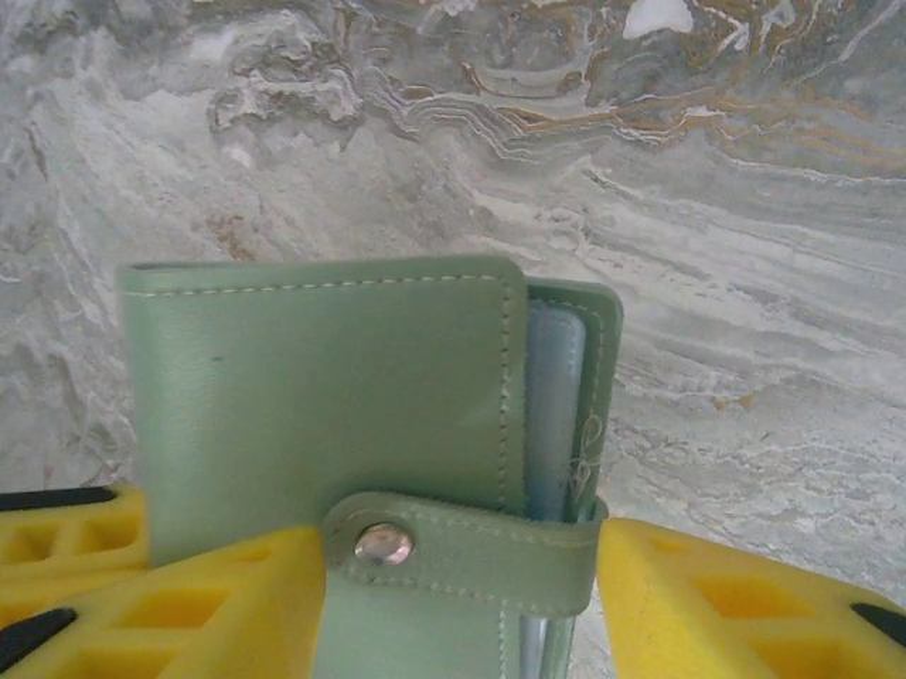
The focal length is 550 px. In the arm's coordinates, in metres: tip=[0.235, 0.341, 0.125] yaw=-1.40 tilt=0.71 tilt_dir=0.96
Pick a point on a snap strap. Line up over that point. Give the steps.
Snap strap: at (527, 566)
Where the gripper would land: (461, 549)
Gap right in the image ≈ 0.010 m
Gap up in the image ≈ -0.004 m
Image right, in the arm's axes = (cos(yaw), sin(yaw)) = (cos(-1.40), sin(-1.40)) = (0.170, -0.985)
Image up, in the arm's axes = (-sin(yaw), cos(yaw)) = (0.985, 0.170)
Move = gap right · image right + gap up · image up = 0.010 · (0.170, -0.985) + (-0.004) · (0.985, 0.170) = (-0.002, -0.011) m
Target = tip + move = (0.235, 0.341) + (-0.002, -0.011) = (0.233, 0.330) m
Distance to move = √((-0.002)² + (-0.011)²) = 0.011 m
Lined up to begin with (within 0.02 m)? 0.011 < 0.02, so yes
